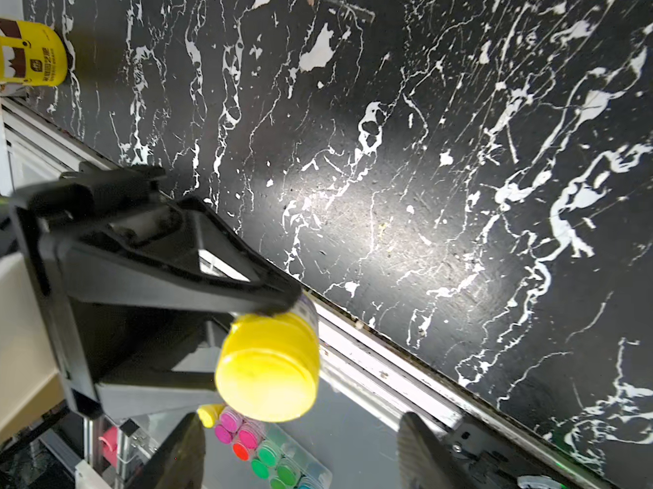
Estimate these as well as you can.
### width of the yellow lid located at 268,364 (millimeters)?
32 millimetres.

